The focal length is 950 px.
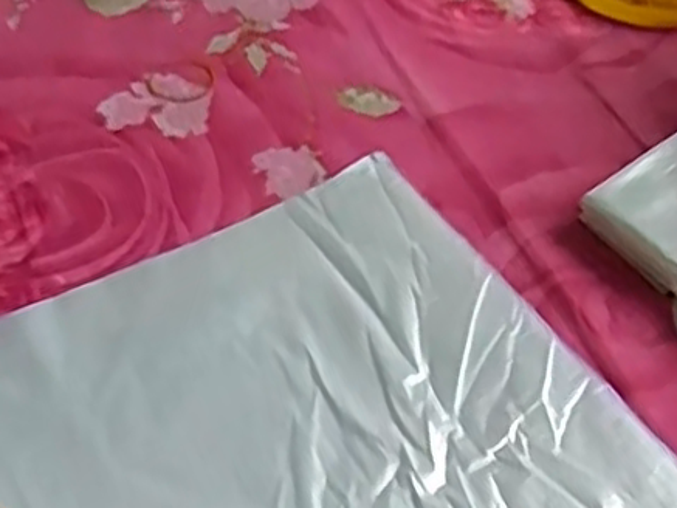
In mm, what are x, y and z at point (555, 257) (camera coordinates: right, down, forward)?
(108, 2, 470)

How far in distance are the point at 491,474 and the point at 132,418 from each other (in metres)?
0.152

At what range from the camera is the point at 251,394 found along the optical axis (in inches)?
16.01

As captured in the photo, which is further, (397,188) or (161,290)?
(397,188)

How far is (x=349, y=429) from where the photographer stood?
1.310 feet

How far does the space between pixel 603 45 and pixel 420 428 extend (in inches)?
11.90

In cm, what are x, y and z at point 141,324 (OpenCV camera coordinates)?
(-8.8, 3.2, 43.0)

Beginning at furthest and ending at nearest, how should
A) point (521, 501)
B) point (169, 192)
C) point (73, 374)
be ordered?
point (169, 192) > point (73, 374) > point (521, 501)

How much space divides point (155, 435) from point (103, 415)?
0.025 meters

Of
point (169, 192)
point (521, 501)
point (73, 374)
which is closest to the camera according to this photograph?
point (521, 501)

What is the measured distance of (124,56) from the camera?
0.560 meters

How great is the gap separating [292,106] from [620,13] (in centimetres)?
22.8

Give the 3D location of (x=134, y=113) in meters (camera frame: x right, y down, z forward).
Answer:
(-0.114, -0.078, 0.533)

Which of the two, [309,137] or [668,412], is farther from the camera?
[309,137]

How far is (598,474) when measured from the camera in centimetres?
38.6

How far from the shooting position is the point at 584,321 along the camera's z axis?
0.443m

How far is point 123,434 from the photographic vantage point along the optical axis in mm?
399

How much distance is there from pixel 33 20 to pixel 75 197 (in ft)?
0.537

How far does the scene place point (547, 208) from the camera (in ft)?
1.608

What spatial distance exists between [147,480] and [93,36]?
0.994ft

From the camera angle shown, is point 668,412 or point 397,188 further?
point 397,188

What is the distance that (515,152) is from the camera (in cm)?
51.7

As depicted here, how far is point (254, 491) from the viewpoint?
1.244ft
